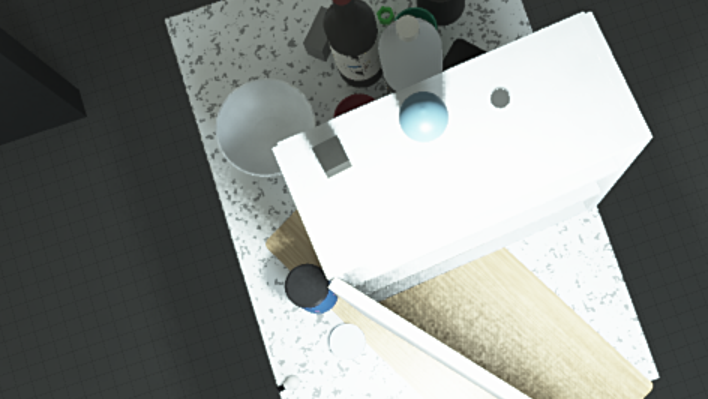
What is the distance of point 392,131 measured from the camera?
3.552 feet

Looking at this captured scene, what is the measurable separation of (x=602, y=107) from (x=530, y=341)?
0.503m

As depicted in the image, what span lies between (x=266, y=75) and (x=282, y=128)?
3.72 inches

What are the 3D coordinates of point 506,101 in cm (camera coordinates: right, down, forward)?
(17.4, -11.2, 107.4)

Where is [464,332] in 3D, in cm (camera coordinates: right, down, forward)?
(17.2, 20.7, 145.9)

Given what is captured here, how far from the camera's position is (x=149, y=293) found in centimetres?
244.6

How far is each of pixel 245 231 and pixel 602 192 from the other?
1.856 ft

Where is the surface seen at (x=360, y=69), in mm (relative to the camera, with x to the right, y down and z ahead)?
(11, -198, 1466)

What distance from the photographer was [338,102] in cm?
155.2

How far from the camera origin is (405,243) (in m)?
1.056

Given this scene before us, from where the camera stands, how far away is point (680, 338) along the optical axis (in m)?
2.287

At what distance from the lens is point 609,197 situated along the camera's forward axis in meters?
2.374

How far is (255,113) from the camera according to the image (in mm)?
1555

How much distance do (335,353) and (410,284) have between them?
0.517 feet

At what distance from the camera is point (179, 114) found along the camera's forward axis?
253.1 cm

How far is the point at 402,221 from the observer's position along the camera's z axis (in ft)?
3.482

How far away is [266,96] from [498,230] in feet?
1.500
